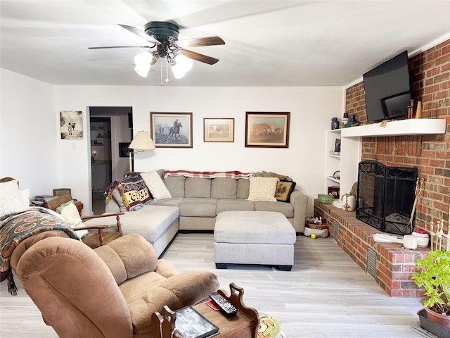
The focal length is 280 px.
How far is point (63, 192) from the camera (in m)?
4.81
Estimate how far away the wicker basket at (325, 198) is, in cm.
451.4
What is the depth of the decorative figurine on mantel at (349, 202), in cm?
404.7
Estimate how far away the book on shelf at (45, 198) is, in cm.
421.7
